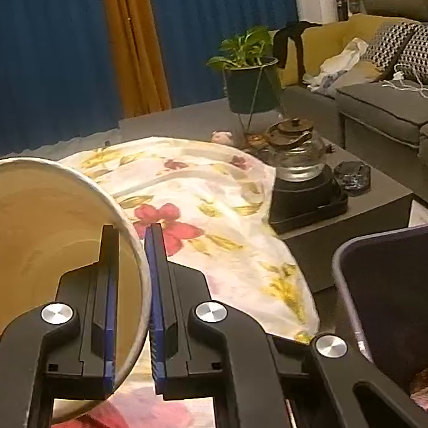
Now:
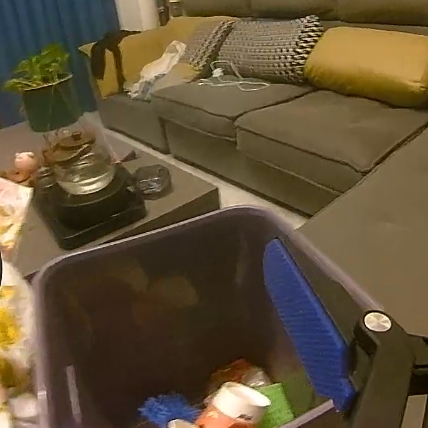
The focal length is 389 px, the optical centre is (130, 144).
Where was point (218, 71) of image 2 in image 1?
[399, 75]
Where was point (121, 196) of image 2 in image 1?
[328, 188]
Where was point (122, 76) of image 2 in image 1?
[303, 68]
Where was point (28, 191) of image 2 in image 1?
[271, 170]
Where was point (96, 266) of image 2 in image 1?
[383, 251]
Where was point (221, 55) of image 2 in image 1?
[403, 59]
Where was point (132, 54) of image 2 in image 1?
[313, 47]
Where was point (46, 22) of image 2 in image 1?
[226, 5]
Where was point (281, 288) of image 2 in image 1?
on the gripper
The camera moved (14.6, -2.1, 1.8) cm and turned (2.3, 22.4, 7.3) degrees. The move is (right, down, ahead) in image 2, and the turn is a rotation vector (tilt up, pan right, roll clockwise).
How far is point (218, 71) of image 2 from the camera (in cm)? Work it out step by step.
Same point in image 1: (399, 75)
Lens distortion: too large to triangulate
Depth by eye ≈ 211.2 cm
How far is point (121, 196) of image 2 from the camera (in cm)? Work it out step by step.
Same point in image 1: (328, 188)
Lens distortion: too large to triangulate
Depth by eye ≈ 88.4 cm
